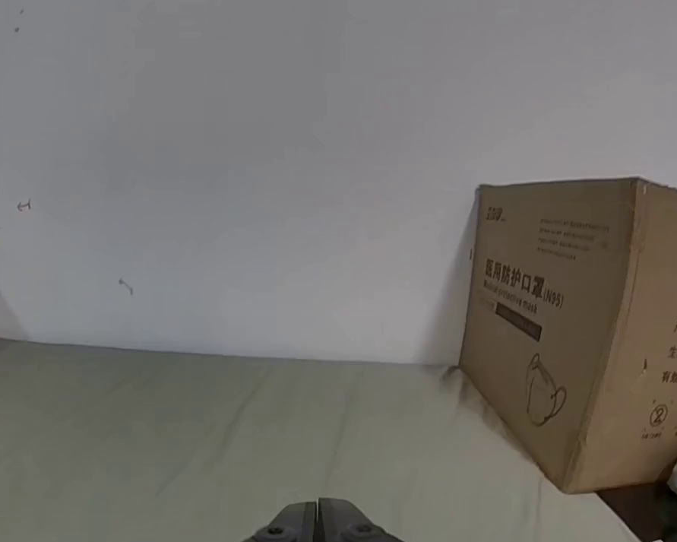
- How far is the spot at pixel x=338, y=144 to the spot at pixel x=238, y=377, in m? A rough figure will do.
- 0.61 meters.
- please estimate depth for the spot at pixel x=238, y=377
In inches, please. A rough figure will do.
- 37 inches.
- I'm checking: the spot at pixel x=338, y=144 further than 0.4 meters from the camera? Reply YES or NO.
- YES.
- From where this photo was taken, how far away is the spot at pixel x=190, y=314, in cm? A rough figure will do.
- 109 centimeters.
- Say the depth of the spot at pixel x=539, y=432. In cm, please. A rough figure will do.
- 69 centimeters.
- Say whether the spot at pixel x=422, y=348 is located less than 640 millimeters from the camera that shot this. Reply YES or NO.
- NO.
